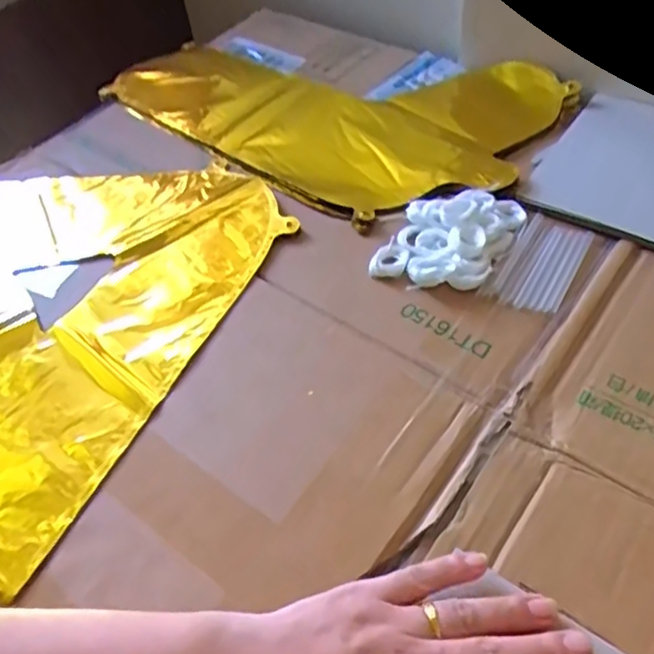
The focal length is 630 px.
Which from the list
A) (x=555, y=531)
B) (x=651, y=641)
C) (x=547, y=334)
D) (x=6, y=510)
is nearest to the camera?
(x=651, y=641)

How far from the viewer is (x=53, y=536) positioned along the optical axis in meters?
0.345

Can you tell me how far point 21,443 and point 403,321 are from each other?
0.828 ft

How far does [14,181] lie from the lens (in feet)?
1.879

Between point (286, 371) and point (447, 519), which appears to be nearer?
point (447, 519)

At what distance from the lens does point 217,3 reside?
994 mm

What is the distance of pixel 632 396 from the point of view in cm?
36.9

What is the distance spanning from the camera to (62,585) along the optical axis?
33.1 cm

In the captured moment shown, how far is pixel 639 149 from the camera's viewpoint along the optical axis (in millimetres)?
558

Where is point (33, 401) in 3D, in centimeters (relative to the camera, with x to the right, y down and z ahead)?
(-19.0, 4.8, 40.6)

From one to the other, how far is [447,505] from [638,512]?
0.097 meters

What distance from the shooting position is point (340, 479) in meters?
0.354

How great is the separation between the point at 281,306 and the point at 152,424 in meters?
0.117

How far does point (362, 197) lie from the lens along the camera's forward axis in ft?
1.650

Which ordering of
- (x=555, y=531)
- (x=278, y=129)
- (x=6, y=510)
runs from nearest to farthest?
(x=555, y=531) → (x=6, y=510) → (x=278, y=129)

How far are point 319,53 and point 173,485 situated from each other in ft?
1.628

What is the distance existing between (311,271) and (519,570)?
242 millimetres

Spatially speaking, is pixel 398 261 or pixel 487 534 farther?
pixel 398 261

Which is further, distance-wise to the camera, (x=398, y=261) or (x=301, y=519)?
(x=398, y=261)

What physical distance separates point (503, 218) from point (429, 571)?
26.8 centimetres

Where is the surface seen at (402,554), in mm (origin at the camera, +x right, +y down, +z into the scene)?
(39, 117, 324)

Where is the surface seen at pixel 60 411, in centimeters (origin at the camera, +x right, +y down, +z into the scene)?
(-16.9, 5.4, 39.7)

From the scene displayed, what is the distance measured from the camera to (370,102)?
59.4cm
